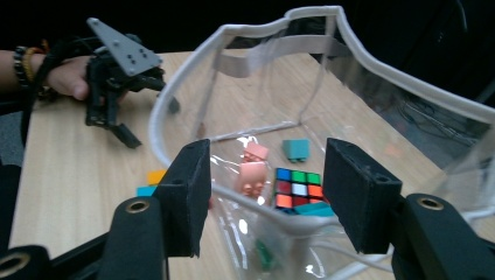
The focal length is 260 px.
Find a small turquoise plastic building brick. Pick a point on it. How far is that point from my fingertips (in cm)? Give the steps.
Where the fingertips would meet: at (267, 154), depth ≈ 11.2 cm
Small turquoise plastic building brick: at (294, 146), depth ≈ 38.5 cm
Forward = object depth - fingertip depth = 38.5 - 11.2 = 27.3 cm
Right of the fingertips ≈ 6.3 cm
Down from the fingertips ≈ 0.3 cm
Straight-line distance = sqrt(forward^2 + right^2 + down^2) = sqrt(27.3^2 + 6.3^2 + 0.3^2) = 28.0 cm
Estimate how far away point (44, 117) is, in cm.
37.9
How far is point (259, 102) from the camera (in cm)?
48.8
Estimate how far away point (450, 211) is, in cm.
6.1
